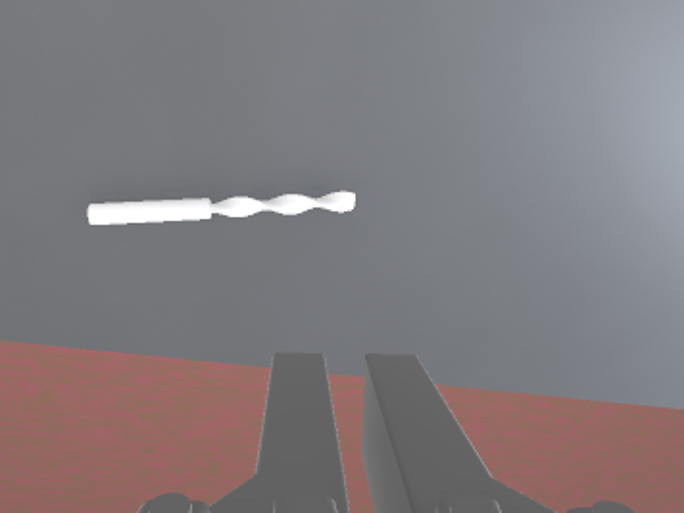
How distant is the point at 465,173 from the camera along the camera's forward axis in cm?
17.2

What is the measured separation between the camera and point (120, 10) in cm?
12.3

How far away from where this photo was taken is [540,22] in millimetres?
148

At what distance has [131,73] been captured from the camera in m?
0.132

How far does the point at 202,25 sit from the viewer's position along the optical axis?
5.08 inches

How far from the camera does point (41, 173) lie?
14.3 cm

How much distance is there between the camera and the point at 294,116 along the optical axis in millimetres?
149

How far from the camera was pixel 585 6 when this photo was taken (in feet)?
0.484
